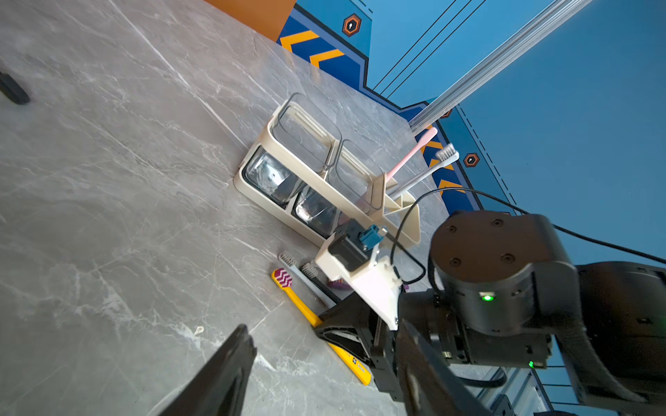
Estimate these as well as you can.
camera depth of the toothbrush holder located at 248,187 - 289 millimetres
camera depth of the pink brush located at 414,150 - 297 millimetres
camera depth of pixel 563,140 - 600 millimetres
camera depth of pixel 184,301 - 214 millimetres
